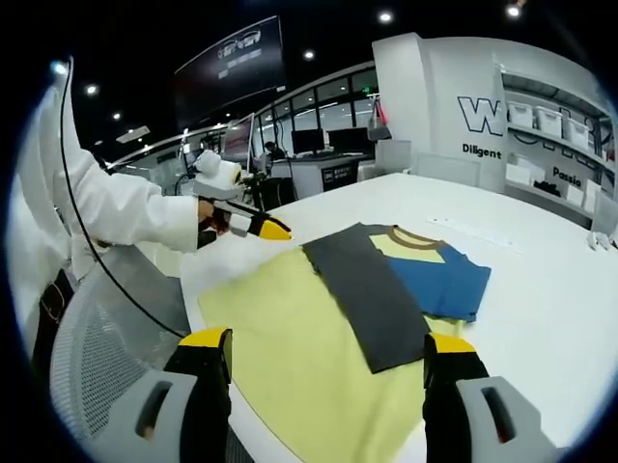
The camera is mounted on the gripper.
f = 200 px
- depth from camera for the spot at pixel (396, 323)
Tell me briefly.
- From where the picture was taken, the spot at pixel (396, 323) is about 22.3 cm away.
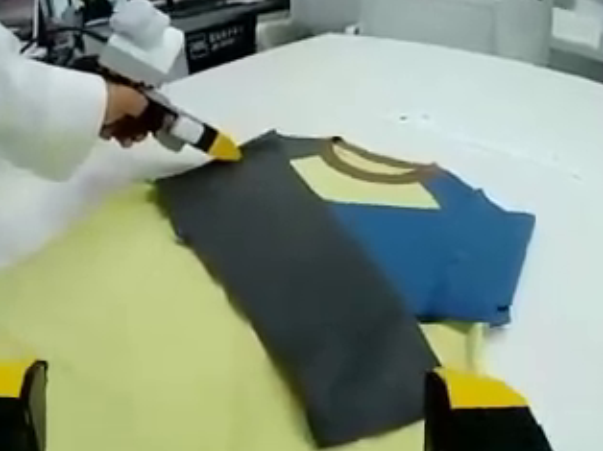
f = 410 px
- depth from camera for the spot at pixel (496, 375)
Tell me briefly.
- From where the picture was taken, the spot at pixel (496, 375) is about 21.9 cm away.
